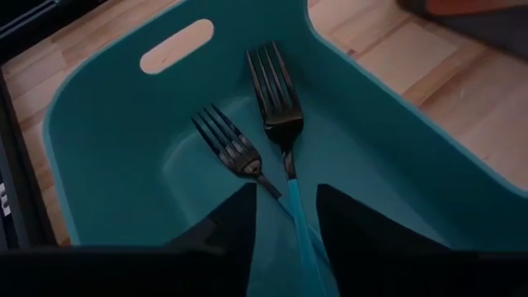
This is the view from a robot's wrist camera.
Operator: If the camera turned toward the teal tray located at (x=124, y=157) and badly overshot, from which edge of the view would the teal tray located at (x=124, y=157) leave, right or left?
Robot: Right
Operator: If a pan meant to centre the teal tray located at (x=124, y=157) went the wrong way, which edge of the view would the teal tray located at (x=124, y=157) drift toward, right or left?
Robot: Left
